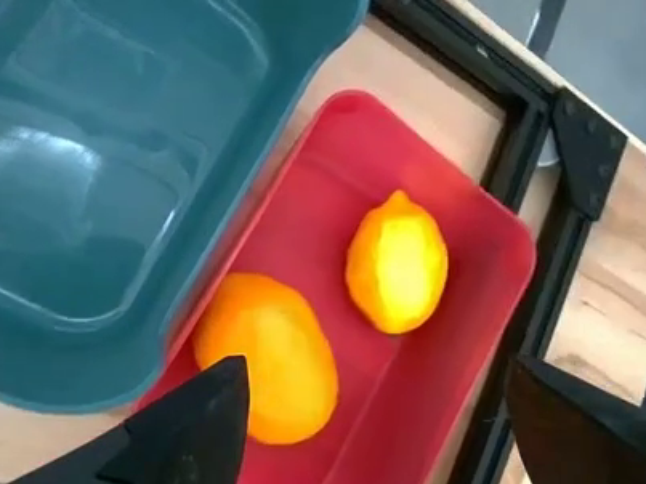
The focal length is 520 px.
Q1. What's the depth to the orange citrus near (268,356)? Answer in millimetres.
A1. About 216 millimetres

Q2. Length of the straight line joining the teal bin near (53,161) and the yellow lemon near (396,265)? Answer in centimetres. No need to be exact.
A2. About 16 centimetres

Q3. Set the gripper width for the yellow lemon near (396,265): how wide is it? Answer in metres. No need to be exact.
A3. About 0.06 metres

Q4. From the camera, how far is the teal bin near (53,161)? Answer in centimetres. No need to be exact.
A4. About 23 centimetres

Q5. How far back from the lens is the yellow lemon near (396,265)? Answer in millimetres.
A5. About 250 millimetres

